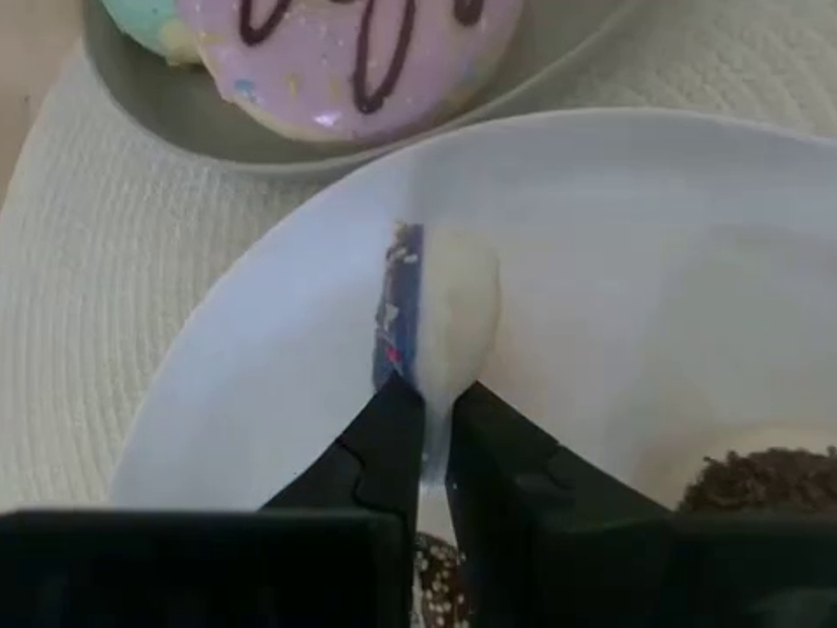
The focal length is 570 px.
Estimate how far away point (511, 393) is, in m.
0.126
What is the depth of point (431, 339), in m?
0.094
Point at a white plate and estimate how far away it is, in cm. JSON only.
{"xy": [715, 243], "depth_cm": 11.4}
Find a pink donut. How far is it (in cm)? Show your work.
Location: (342, 70)
Endpoints: (210, 70), (492, 70)
Size in the image = 492 - 210 = 282 px
Actual size ≈ 6.5 cm
Distance = focal length * actual size / size in the image = 570 * 6.5 / 282 = 13.1 cm
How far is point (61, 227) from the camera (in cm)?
19.4
